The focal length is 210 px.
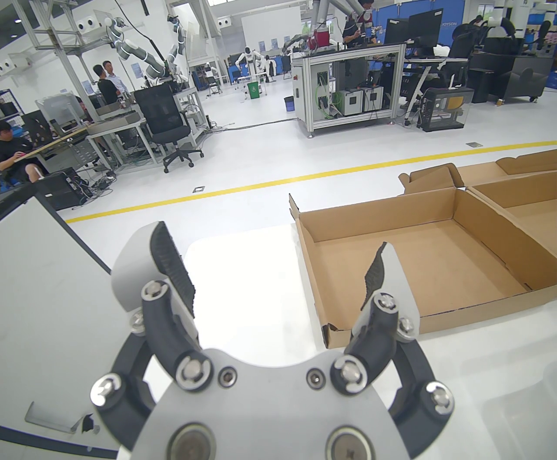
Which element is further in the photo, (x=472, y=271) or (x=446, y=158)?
(x=446, y=158)

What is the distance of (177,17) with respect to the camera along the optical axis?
3.27m

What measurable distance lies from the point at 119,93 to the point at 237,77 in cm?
381.2

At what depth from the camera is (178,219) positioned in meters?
1.97

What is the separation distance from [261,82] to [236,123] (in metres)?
3.12

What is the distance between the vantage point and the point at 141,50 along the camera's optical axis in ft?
8.59

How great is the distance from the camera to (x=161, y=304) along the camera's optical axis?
0.259 ft

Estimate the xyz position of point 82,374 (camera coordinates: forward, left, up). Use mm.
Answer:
(378, 374, -280)

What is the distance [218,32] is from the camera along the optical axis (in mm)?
5423

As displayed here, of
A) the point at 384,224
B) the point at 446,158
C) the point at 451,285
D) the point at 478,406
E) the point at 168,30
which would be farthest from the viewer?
the point at 168,30

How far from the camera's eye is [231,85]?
20.714 ft

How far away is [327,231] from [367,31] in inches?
153.98

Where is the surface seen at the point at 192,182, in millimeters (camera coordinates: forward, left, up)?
(2548, 969, 620)

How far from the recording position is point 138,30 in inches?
132.15

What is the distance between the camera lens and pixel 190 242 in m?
1.69

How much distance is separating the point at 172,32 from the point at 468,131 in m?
5.05

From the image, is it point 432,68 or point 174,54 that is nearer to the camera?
point 432,68

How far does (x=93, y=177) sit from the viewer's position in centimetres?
336.3

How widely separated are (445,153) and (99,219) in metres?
3.85

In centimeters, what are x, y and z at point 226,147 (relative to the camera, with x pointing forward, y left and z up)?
(324.7, 70.8, 133.7)

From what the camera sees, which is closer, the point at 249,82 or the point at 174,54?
the point at 174,54

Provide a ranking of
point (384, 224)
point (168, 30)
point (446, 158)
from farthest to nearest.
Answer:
point (168, 30), point (446, 158), point (384, 224)

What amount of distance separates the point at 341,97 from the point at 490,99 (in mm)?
2847
